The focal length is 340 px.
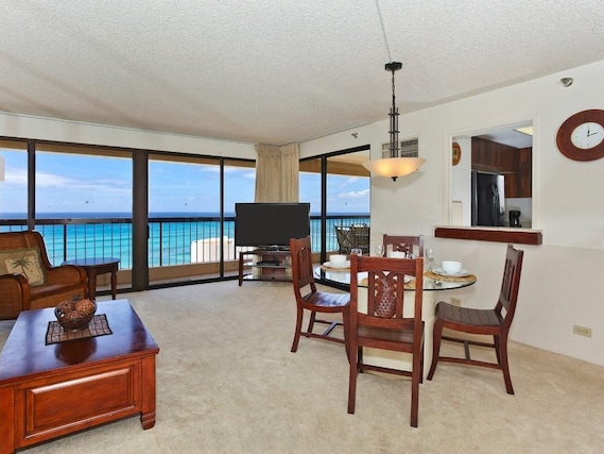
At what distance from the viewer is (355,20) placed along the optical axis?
7.30ft

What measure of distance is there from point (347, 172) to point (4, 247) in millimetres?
5902

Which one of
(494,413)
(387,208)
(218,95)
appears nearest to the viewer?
(494,413)

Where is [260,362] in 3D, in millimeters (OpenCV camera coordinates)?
(-336, 1087, 2752)

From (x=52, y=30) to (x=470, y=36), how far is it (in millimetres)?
2897

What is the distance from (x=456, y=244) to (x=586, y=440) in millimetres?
2206

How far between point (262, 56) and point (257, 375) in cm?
247

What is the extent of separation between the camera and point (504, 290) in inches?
98.4

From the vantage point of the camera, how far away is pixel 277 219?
5625 mm

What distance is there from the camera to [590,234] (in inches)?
114

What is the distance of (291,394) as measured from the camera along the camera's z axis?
7.45ft

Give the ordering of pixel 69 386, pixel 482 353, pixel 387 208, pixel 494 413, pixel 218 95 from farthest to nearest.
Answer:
pixel 387 208 > pixel 218 95 > pixel 482 353 > pixel 494 413 > pixel 69 386

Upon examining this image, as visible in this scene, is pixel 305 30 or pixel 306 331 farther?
pixel 306 331

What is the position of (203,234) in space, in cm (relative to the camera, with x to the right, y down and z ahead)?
(-195, 15, 669)

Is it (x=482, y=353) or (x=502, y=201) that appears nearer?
(x=482, y=353)

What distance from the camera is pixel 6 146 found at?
4600mm

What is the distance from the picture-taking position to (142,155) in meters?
5.13

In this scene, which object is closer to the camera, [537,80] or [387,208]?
[537,80]

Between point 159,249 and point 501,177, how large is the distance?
18.9 feet

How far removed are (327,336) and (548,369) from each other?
1.73m

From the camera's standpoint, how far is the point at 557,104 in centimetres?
307

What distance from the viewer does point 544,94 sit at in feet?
10.3

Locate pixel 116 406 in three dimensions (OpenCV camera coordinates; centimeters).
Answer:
(-101, 97, 183)
